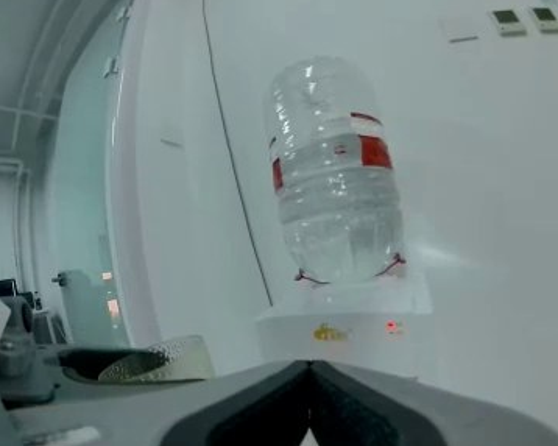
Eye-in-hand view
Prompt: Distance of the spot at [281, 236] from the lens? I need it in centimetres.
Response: 70.0 centimetres.

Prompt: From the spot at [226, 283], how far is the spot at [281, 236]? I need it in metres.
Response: 0.279 metres.

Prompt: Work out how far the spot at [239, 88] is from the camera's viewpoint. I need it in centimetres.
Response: 80.4 centimetres.

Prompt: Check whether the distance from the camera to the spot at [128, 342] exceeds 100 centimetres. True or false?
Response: False.

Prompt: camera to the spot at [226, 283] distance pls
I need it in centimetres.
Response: 80.9 centimetres.

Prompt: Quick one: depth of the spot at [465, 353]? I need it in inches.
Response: 16.9 inches.

